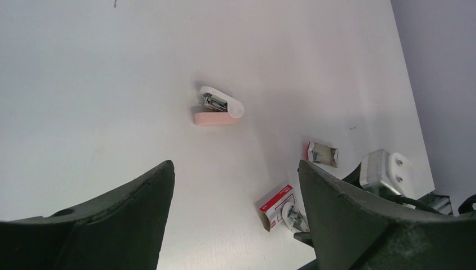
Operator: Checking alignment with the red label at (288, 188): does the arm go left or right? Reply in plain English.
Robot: To center on the red label at (288, 188), the arm must translate right.
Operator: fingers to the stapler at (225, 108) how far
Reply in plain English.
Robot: Distance from the claw tips to the stapler at (225, 108) is estimated at 19.5 centimetres.
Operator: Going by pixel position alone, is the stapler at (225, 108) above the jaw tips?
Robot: Yes.
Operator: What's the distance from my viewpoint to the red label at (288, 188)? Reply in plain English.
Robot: The red label at (288, 188) lies at roughly 38.2 centimetres from the camera.
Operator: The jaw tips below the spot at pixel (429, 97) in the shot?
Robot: Yes.
